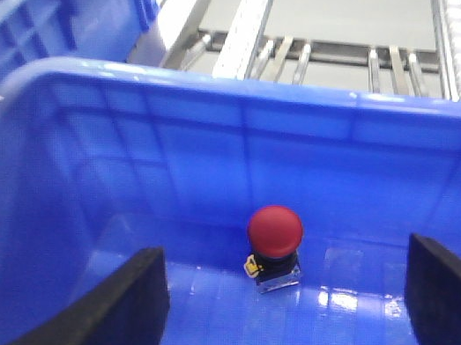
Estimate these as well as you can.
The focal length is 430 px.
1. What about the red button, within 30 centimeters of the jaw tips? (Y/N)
Y
